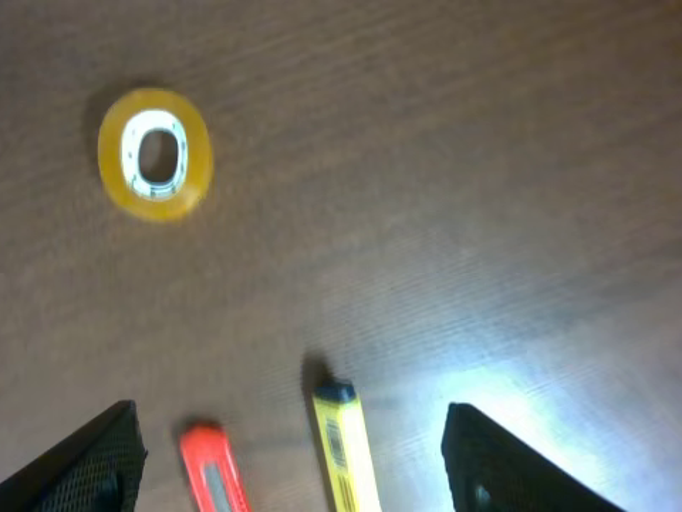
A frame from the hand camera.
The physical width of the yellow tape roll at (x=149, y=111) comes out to 51mm.
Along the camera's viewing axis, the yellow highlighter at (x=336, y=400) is 227mm out.
